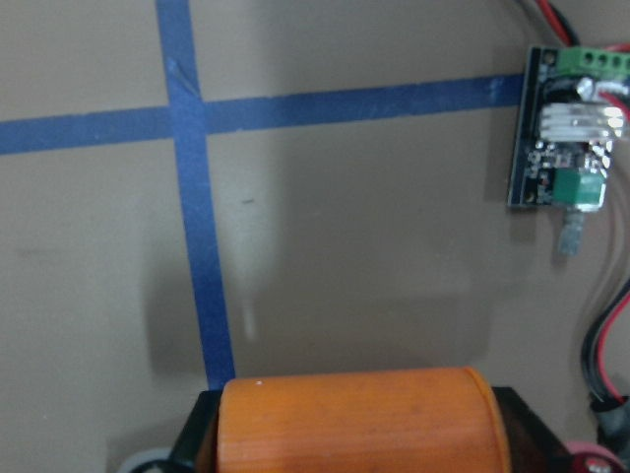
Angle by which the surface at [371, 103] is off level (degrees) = 0°
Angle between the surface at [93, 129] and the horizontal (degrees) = 0°
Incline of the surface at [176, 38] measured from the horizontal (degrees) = 0°
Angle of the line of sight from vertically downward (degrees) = 11°
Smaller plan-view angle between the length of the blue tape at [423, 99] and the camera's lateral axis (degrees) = 6°
